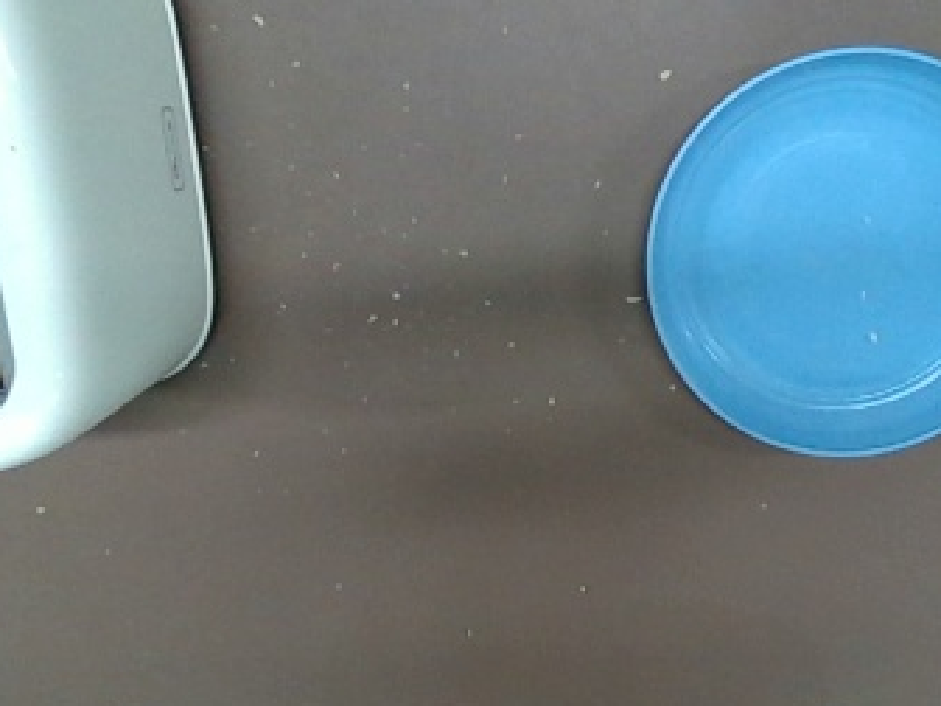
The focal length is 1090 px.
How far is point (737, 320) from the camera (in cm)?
54.4
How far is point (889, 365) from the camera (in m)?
0.549
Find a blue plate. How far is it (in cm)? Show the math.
Position in the image: (855, 245)
Edge pixels: (855, 49), (855, 455)
Size in the image = 455 - 49 = 406 px
Real size: about 19.9 cm
Distance from the camera = focal length * real size / size in the image = 1090 * 19.9 / 406 = 53.4 cm
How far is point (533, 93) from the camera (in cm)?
52.6
